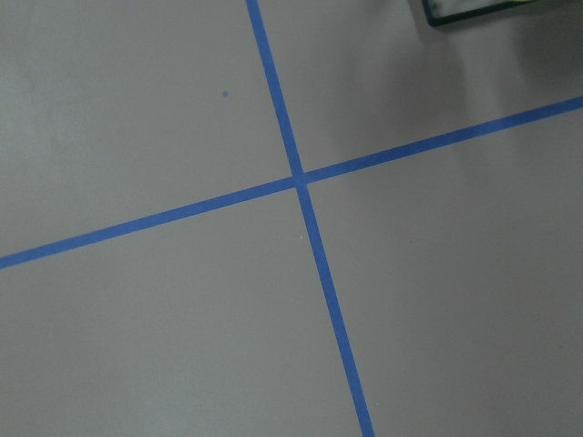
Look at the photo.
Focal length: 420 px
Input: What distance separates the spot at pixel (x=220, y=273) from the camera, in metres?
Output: roughly 0.38m
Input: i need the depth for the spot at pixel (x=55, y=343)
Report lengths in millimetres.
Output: roughly 386mm
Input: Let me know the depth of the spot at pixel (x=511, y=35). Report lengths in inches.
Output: roughly 15in
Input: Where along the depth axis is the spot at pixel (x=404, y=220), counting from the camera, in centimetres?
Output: roughly 37cm
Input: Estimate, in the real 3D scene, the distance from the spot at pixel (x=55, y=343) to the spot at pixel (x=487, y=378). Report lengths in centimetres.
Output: roughly 39cm
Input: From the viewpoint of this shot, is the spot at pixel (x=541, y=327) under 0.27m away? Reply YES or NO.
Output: NO
